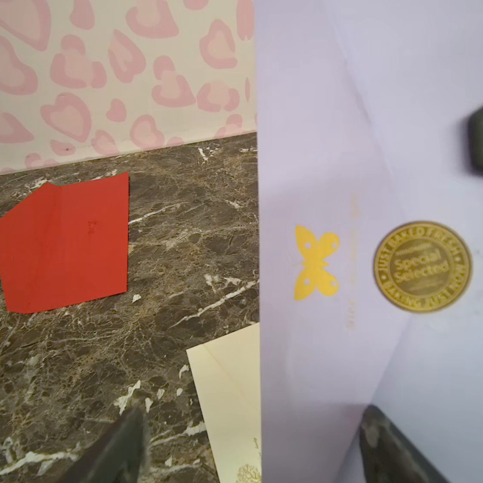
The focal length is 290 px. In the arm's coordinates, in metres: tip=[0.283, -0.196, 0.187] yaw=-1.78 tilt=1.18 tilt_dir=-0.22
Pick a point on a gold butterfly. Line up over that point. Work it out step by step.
Gold butterfly: pixel (314, 250)
Spot straight below the gripper: (244, 481)
Gap right in the image ~ 0.019 m
Gap up in the image ~ 0.035 m
Image right, in the arm's axes = (cos(yaw), sin(yaw)) = (cos(-1.78), sin(-1.78)) = (-0.208, -0.978)
Image up, in the arm's axes = (-sin(yaw), cos(yaw)) = (0.978, -0.208)
Move = gap right * image right + gap up * image up = 0.019 * (-0.208, -0.978) + 0.035 * (0.978, -0.208) = (0.030, -0.026) m
New position = tip + move = (0.283, -0.196) + (0.030, -0.026) = (0.313, -0.222) m
Length of the move = sqrt(0.030**2 + (-0.026)**2) = 0.040 m
Lined up already (within 0.02 m)? 0.040 >= 0.02, so no
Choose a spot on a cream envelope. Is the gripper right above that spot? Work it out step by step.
Cream envelope: pixel (225, 359)
Spot straight below the gripper: (244, 481)
Gap right in the image ~ -0.019 m
Gap up in the image ~ 0.091 m
Image right, in the arm's axes = (cos(yaw), sin(yaw)) = (cos(-1.78), sin(-1.78)) = (-0.208, -0.978)
Image up, in the arm's axes = (-sin(yaw), cos(yaw)) = (0.978, -0.208)
Move = gap right * image right + gap up * image up = -0.019 * (-0.208, -0.978) + 0.091 * (0.978, -0.208) = (0.093, 0.000) m
New position = tip + move = (0.283, -0.196) + (0.093, 0.000) = (0.376, -0.196) m
Length of the move = sqrt(0.093**2 + 0.000**2) = 0.093 m
Lined up (within 0.02 m)? 0.093 >= 0.02, so no
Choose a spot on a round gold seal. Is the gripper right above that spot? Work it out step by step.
Round gold seal: pixel (423, 255)
Spot straight below the gripper: (244, 481)
Gap right in the image ~ 0.047 m
Gap up in the image ~ 0.027 m
Image right, in the arm's axes = (cos(yaw), sin(yaw)) = (cos(-1.78), sin(-1.78)) = (-0.208, -0.978)
Image up, in the arm's axes = (-sin(yaw), cos(yaw)) = (0.978, -0.208)
Move = gap right * image right + gap up * image up = 0.047 * (-0.208, -0.978) + 0.027 * (0.978, -0.208) = (0.017, -0.052) m
New position = tip + move = (0.283, -0.196) + (0.017, -0.052) = (0.300, -0.248) m
Length of the move = sqrt(0.017**2 + (-0.052)**2) = 0.055 m
Lined up (within 0.02 m)? 0.055 >= 0.02, so no
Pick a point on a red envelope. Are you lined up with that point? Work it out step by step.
Red envelope: pixel (61, 237)
Spot straight below the gripper: (244, 481)
Gap right in the image ~ -0.242 m
Gap up in the image ~ 0.246 m
Image right, in the arm's axes = (cos(yaw), sin(yaw)) = (cos(-1.78), sin(-1.78)) = (-0.208, -0.978)
Image up, in the arm's axes = (-sin(yaw), cos(yaw)) = (0.978, -0.208)
Move = gap right * image right + gap up * image up = -0.242 * (-0.208, -0.978) + 0.246 * (0.978, -0.208) = (0.291, 0.186) m
New position = tip + move = (0.283, -0.196) + (0.291, 0.186) = (0.574, -0.010) m
Length of the move = sqrt(0.291**2 + 0.186**2) = 0.345 m
Lined up (within 0.02 m)? 0.345 >= 0.02, so no
